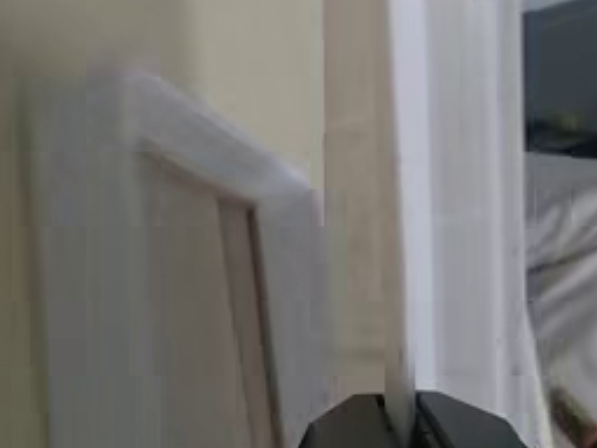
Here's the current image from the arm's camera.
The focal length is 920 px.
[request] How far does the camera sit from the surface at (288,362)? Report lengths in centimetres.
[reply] 24.2
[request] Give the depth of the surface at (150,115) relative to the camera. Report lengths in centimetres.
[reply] 18.6
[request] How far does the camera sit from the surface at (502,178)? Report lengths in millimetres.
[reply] 176
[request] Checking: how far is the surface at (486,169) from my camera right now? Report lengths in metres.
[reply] 0.174
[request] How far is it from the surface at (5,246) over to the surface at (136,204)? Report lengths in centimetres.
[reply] 2.3
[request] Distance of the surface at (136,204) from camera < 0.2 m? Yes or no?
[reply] Yes.
